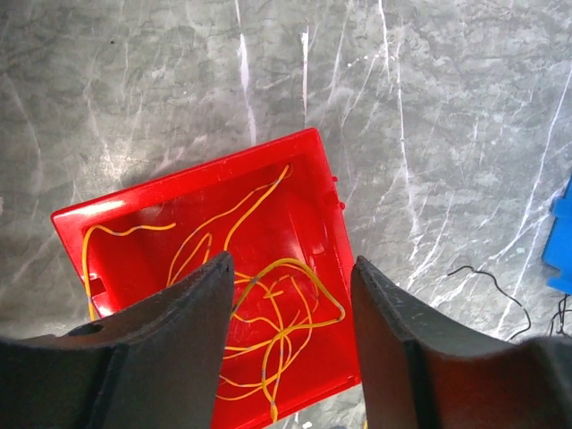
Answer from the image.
Figure out whether the point at (331,349) or the point at (15,125) is nearer the camera.
Answer: The point at (15,125)
What distance is the point at (533,194) from the camera at?
Answer: 12.4 inches
Could you tell me how far apart the point at (533,194) and the point at (561,121) really are?
Answer: 2.5 inches
How far back from the lens is the point at (221,150)?
Answer: 9.7 inches
If you stretched a string from the point at (15,125) straight to the point at (331,349), how long would it be?
Answer: 9.2 inches
Along the viewing direction, how far away is the point at (561,121)?
Answer: 12.1 inches
How far does the point at (133,404) lie from the point of view of this shot?
Answer: 2.7 inches
What is the Euclidean distance between the point at (221,150) and the point at (361,327)?
Answer: 6.2 inches
